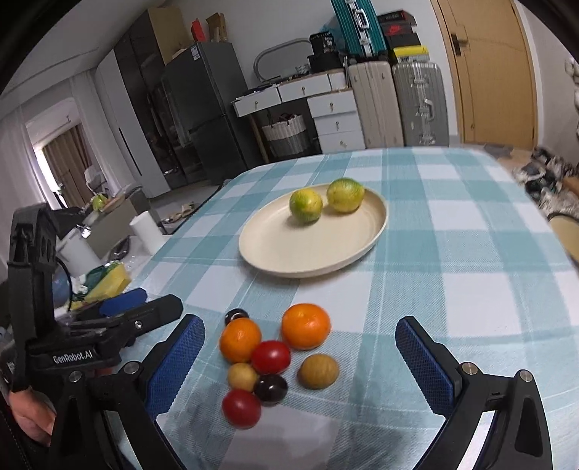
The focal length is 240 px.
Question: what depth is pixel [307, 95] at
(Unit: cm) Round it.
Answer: 154

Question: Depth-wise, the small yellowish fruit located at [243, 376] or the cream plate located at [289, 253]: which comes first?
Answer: small yellowish fruit

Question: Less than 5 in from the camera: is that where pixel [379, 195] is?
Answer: nope

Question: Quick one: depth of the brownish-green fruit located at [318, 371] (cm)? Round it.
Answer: 14

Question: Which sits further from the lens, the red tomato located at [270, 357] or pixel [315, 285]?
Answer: pixel [315, 285]

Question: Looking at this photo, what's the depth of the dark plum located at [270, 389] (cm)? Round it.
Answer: 14

